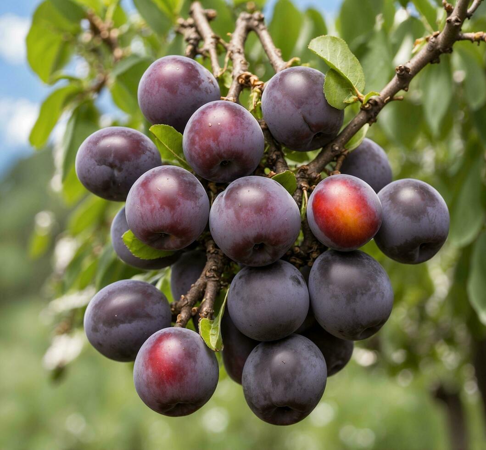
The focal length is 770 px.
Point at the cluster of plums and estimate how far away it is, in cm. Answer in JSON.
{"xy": [254, 237], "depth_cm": 39.7}
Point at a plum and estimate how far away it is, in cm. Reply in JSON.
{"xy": [349, 294], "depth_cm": 41.3}
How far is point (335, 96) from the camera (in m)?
0.438
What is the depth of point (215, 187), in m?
0.444
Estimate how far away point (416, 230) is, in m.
0.431
